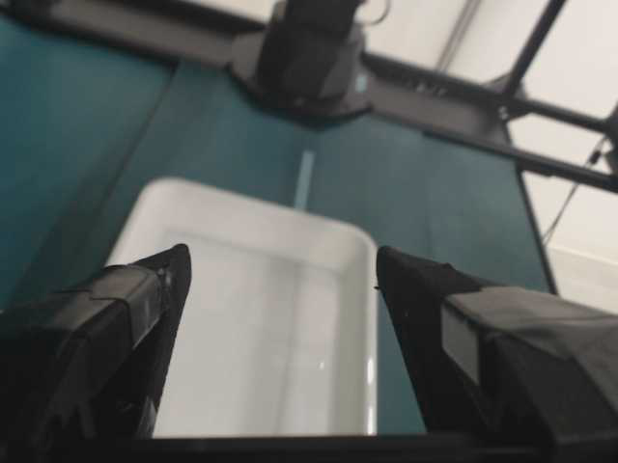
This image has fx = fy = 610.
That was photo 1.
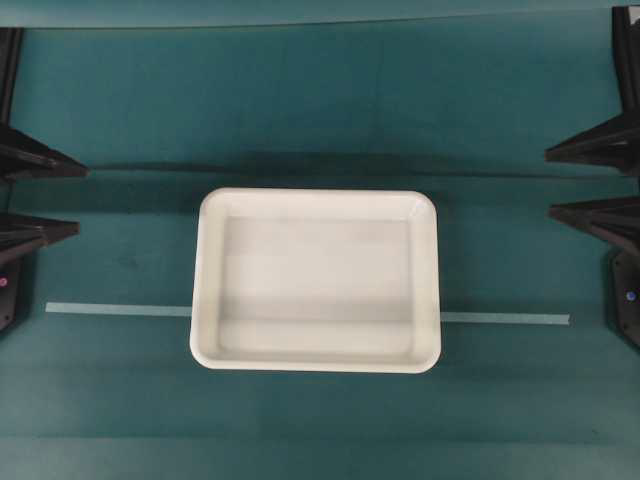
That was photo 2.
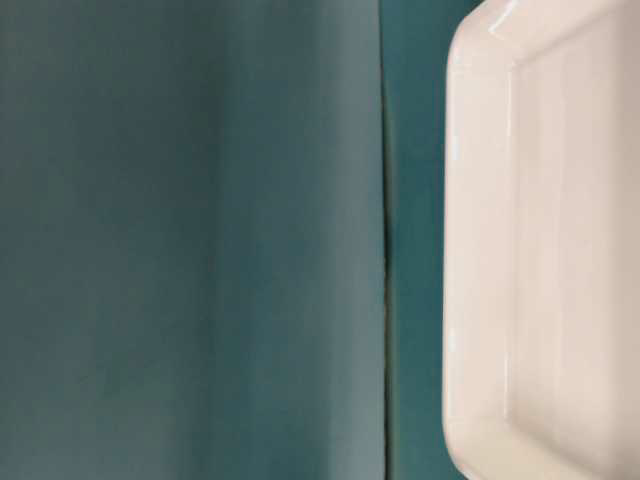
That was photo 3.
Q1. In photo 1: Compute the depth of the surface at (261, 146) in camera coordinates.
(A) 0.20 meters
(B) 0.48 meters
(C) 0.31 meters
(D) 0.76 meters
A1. (D)

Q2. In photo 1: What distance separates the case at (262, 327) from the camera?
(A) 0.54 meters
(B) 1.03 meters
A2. (A)

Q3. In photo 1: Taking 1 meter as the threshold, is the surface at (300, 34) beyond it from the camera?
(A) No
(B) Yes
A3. (A)

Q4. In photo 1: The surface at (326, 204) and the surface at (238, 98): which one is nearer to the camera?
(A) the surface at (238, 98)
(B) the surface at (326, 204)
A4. (B)

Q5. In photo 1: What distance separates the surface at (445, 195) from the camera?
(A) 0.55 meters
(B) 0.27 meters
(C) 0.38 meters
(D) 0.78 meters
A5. (D)

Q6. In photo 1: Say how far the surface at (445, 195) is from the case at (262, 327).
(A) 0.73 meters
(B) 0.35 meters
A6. (B)

